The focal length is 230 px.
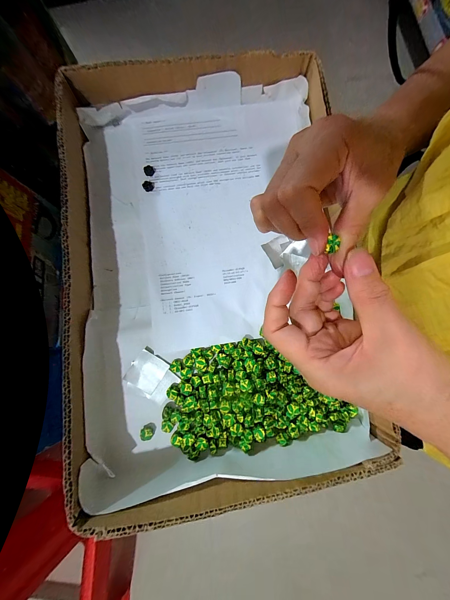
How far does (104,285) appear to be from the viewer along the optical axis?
0.26 m

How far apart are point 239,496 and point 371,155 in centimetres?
26.0

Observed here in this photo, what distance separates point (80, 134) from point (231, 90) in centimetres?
18.7

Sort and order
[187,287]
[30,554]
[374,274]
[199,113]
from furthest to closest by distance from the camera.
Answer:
[30,554], [199,113], [187,287], [374,274]

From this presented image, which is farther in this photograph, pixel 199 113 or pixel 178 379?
pixel 199 113

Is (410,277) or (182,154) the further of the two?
(182,154)

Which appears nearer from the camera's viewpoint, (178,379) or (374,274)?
(374,274)

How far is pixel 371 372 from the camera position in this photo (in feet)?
0.41

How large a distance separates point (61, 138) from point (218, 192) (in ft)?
0.55

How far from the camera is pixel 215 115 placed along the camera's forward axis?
0.987 feet

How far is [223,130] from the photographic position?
302mm

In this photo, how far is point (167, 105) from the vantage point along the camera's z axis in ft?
0.95

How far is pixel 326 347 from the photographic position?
144 mm

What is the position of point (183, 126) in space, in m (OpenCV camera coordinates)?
(-0.053, -0.224, 0.300)

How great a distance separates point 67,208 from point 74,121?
0.373 feet

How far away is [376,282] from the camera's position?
131 millimetres

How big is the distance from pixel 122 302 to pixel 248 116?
0.29 m

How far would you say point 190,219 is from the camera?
0.28 m

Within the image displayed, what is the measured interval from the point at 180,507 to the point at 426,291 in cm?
24.3

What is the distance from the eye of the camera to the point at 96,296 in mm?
256

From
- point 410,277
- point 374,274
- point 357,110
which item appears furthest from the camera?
point 357,110

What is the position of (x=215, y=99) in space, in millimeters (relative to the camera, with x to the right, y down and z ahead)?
(-12, -252, 292)

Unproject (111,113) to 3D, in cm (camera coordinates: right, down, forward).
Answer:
(-13.7, -22.4, 28.1)
